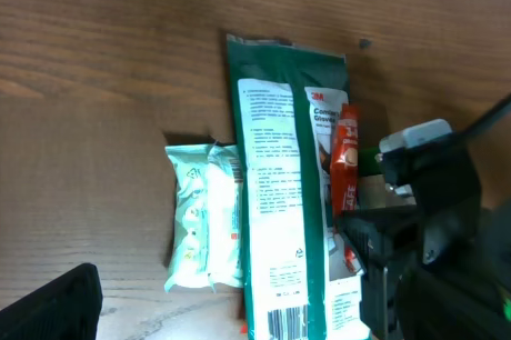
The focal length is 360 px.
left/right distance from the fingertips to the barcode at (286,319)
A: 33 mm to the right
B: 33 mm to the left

A

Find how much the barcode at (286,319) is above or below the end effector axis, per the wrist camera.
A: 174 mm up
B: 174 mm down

B

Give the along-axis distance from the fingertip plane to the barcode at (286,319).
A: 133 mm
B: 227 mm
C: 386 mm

A

